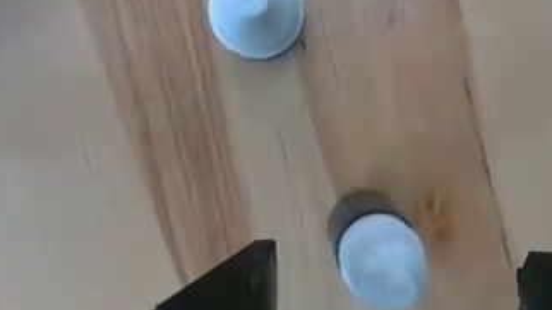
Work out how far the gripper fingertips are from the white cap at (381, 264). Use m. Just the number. 0.007
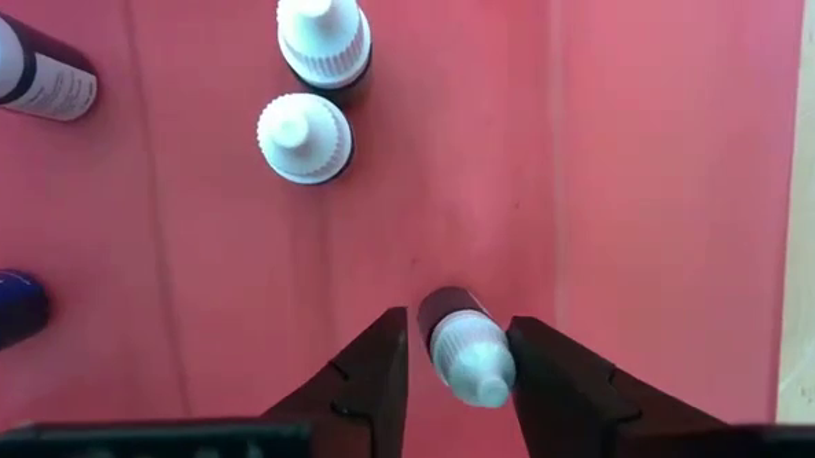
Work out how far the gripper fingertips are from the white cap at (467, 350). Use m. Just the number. 0.018
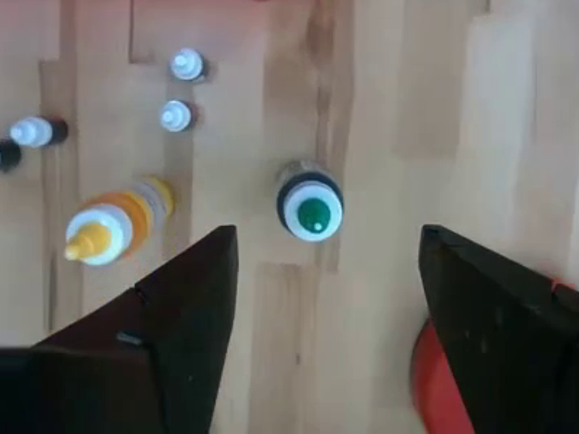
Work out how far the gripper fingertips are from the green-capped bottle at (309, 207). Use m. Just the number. 0.108
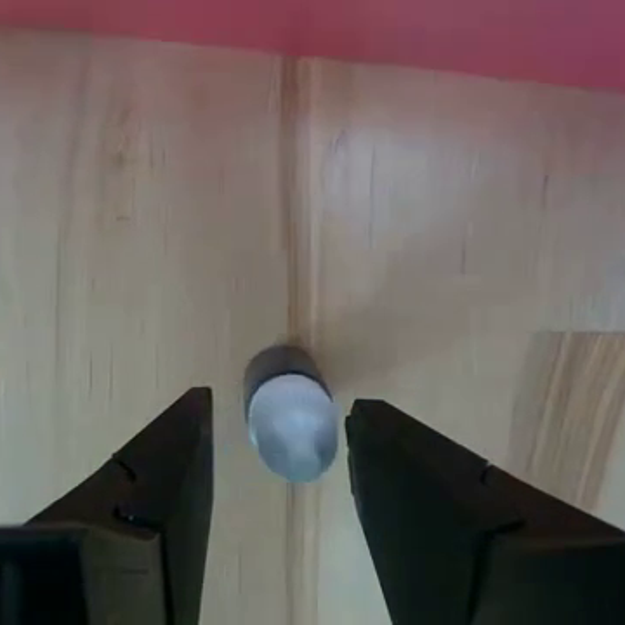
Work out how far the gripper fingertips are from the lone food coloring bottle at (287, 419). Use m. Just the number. 0.006
